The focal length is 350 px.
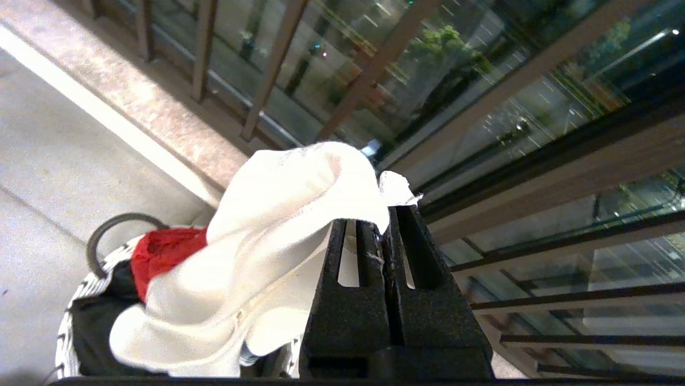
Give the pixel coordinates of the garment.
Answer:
(268, 225)

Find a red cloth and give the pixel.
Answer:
(166, 249)

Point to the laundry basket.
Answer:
(66, 323)

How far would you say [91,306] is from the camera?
50.7cm
